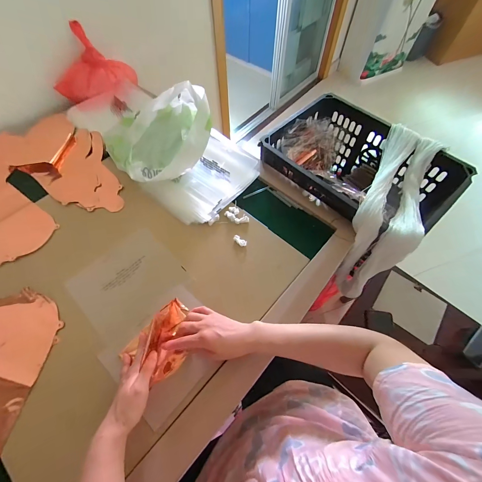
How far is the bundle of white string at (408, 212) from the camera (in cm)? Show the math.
Edges: (413, 131), (345, 302)
Real span ≈ 49.3 cm
Span in pixels = √((413 - 345)² + (302 - 131)²) = 184 px
Focal length ≈ 250 px
Distance = focal length · real span / span in pixels = 250 · 49.3 / 184 = 67.0 cm
